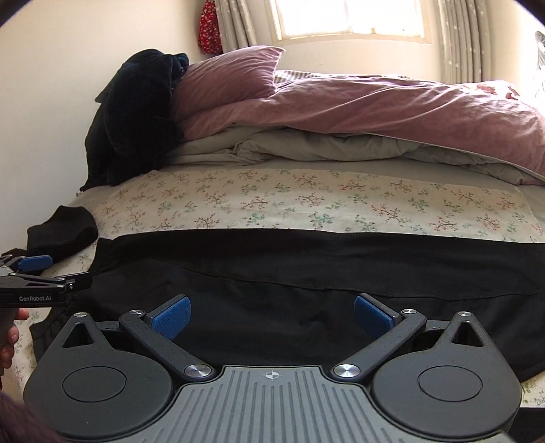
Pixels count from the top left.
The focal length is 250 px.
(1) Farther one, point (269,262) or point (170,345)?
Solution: Point (269,262).
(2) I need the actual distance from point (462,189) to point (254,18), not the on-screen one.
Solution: 250.4 cm.
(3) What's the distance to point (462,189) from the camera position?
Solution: 44.8 cm.
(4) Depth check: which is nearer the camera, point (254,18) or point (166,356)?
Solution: Point (166,356).
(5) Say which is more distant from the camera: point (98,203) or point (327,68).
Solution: Point (327,68).
